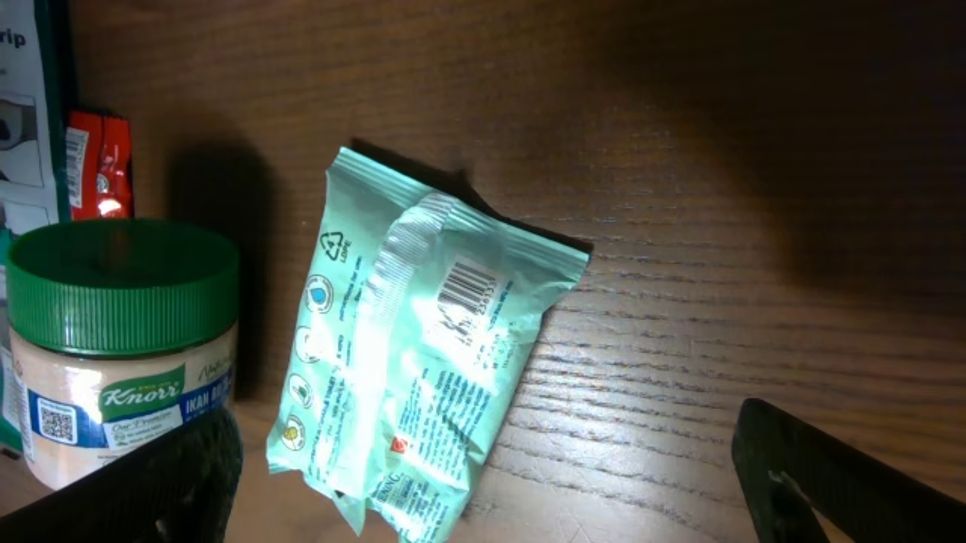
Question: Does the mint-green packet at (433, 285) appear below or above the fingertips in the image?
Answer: above

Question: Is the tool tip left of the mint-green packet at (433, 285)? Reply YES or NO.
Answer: NO

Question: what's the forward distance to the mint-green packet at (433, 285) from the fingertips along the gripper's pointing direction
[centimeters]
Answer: 6

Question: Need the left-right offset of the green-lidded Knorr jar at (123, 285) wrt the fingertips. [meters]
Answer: 0.11 to the left

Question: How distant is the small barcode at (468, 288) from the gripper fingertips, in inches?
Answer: 2

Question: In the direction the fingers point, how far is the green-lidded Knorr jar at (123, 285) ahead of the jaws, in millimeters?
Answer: 58

